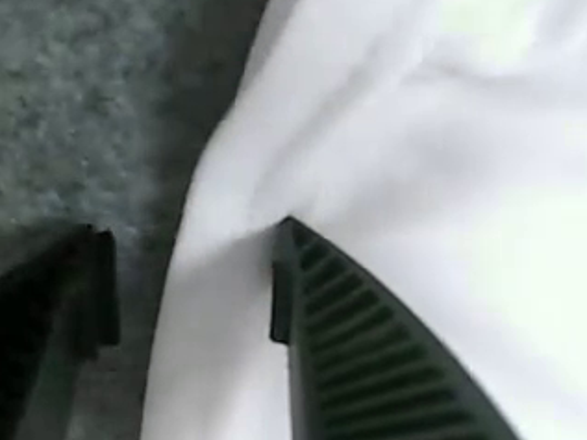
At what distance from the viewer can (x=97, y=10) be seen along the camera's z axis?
0.104 meters

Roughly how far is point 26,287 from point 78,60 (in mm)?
31

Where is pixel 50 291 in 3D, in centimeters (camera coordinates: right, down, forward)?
(-3.2, 1.0, 11.0)

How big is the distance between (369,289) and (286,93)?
0.028 metres

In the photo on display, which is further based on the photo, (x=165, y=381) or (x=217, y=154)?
(x=165, y=381)

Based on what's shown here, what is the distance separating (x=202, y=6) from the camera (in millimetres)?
106

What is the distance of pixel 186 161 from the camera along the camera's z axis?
118 mm

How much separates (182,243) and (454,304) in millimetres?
41

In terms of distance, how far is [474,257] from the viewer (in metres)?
0.127

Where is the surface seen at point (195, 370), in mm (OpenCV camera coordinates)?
(-15, 24, 134)

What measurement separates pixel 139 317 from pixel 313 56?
51 millimetres

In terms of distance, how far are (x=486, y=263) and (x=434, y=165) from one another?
1.8 cm

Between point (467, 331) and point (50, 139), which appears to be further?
point (467, 331)

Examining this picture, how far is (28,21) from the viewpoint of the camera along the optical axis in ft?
0.339

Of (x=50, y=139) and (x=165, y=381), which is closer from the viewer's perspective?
(x=50, y=139)

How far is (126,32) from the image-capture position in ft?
0.348

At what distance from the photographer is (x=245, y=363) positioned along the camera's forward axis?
134mm

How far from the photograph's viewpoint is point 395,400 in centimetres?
9.6

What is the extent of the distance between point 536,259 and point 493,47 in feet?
0.111

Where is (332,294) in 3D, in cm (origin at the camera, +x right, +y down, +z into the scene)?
(0.5, 1.0, 11.2)

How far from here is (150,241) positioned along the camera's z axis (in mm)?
124
